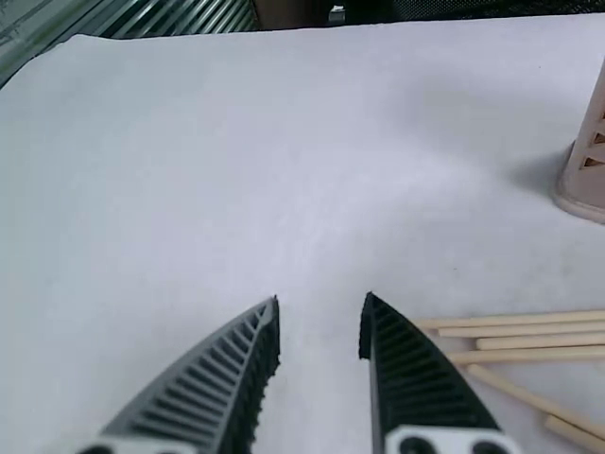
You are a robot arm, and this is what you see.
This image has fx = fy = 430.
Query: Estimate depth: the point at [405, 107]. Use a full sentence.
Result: The point at [405, 107] sits 33.1 cm from the camera.
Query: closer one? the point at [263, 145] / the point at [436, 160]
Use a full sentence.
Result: Weighing the point at [263, 145] against the point at [436, 160] for camera distance, the nearer is the point at [436, 160].
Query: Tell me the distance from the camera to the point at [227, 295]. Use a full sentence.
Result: From the lens, the point at [227, 295] is about 24.9 cm away.
